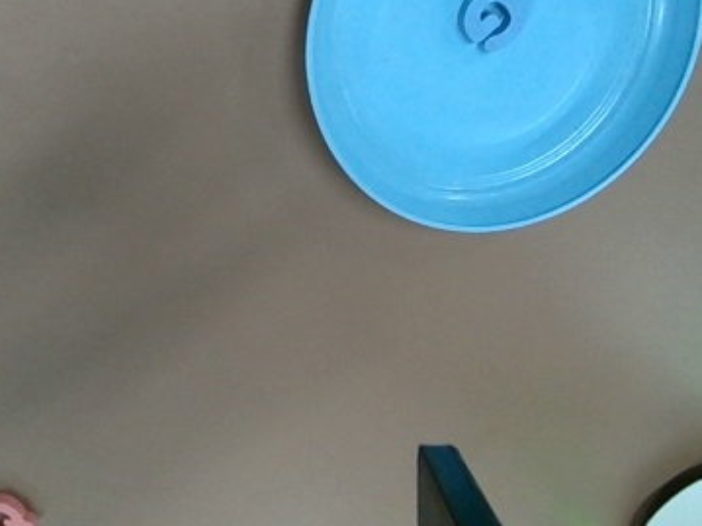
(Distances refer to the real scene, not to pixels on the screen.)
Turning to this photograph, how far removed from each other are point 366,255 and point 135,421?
171 mm

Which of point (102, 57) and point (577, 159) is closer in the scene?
point (102, 57)

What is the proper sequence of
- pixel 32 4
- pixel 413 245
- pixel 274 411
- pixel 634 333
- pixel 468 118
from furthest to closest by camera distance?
pixel 634 333
pixel 274 411
pixel 413 245
pixel 468 118
pixel 32 4

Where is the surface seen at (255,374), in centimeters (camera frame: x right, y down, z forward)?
(-5.8, 6.6, 45.6)

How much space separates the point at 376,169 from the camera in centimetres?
39.1

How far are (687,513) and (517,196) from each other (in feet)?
0.94

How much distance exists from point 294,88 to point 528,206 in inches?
5.59

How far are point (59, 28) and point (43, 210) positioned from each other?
0.10m

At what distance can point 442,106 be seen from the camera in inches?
15.47

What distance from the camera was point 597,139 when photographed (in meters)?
0.41

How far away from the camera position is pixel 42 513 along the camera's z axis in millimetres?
472

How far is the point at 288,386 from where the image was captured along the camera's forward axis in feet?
1.53

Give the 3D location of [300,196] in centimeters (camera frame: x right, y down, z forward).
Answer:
(-2.7, -3.6, 40.4)

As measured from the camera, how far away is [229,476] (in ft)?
1.61

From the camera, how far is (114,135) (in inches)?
14.27

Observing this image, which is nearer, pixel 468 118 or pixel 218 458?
pixel 468 118

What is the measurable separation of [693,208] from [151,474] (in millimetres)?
363

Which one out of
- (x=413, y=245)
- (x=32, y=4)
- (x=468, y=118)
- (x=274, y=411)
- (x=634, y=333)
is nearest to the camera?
(x=32, y=4)

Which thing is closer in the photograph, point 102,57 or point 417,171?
point 102,57

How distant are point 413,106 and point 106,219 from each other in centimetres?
16.9

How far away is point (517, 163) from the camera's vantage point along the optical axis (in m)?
0.42

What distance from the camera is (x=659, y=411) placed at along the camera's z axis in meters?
0.55

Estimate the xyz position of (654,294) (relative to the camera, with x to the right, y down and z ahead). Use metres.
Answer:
(0.184, 0.018, 0.496)
